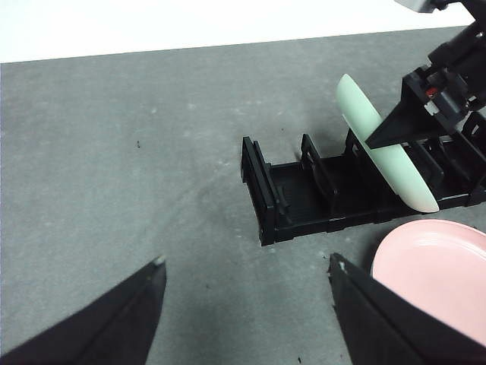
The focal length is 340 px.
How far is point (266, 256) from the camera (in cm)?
42.2
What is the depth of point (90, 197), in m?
0.470
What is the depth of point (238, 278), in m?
0.402
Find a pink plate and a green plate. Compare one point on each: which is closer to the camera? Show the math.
Pink plate: pixel (440, 266), depth ≈ 42.1 cm
Green plate: pixel (387, 152), depth ≈ 34.6 cm
Compare the depths: 34.6 < 42.1
Closer to the camera: green plate
